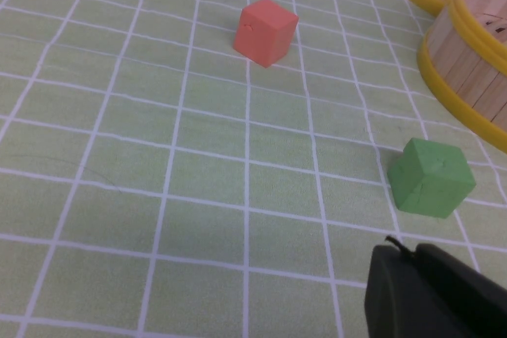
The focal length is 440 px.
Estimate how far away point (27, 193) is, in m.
0.231
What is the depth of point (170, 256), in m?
0.225
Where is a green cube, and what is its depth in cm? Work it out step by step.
Pixel: (431, 178)
Endpoints: (423, 215), (439, 142)
Size in pixels = sqrt((439 - 423)^2 + (215 - 142)^2) = 75 px
True size: about 4.8 cm
Distance = focal length * true size / size in pixels = 440 * 4.8 / 75 = 28.2 cm
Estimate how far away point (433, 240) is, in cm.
27.6
